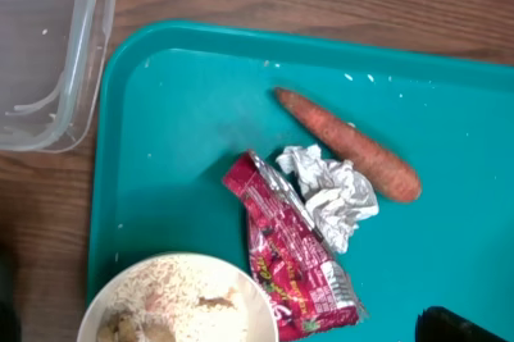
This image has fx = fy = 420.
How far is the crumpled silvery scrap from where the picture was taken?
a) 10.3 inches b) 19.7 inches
a) 10.3 inches

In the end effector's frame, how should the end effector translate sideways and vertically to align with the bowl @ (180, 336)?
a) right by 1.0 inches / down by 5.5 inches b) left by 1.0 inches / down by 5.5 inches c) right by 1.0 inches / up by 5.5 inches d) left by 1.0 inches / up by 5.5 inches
b) left by 1.0 inches / down by 5.5 inches

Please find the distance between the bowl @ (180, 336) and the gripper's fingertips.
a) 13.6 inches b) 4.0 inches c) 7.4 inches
c) 7.4 inches

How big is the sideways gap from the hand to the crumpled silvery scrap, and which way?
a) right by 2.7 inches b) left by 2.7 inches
a) right by 2.7 inches

